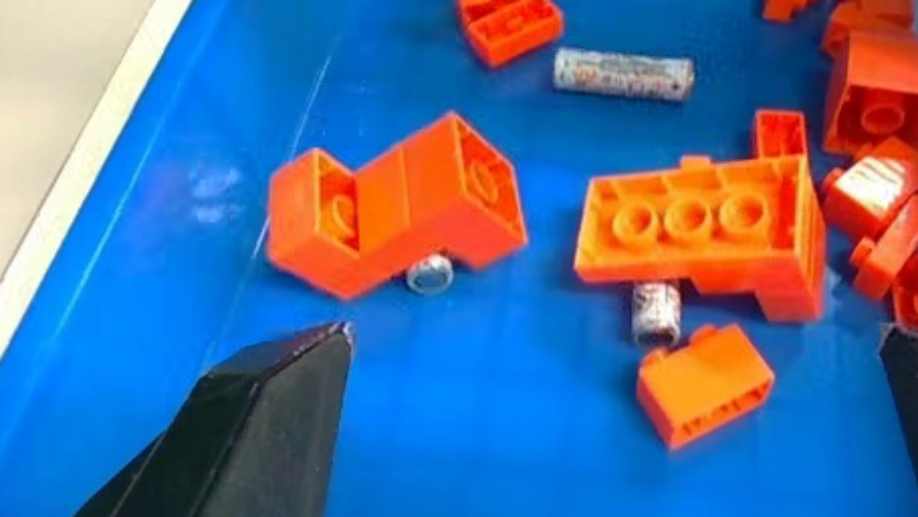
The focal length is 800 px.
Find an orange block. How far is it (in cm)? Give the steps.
Position in the image: (703, 384)
Edge pixels: (646, 410), (757, 352)
Size in pixels = sqrt((757 - 646)**2 + (410 - 352)**2) = 125 px
Physical size ~ 3.2 cm
Distance = focal length * physical size / size in pixels = 800 * 3.2 / 125 = 20.5 cm
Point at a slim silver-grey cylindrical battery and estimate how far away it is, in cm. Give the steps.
Position in the image: (618, 75)
Edge pixels: (553, 68), (692, 81)
Size in pixels = sqrt((692 - 553)**2 + (81 - 68)**2) = 140 px
Physical size ~ 4.5 cm
Distance = focal length * physical size / size in pixels = 800 * 4.5 / 140 = 25.7 cm
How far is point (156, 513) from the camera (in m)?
0.062
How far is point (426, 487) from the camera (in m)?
0.200
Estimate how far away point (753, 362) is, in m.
0.200
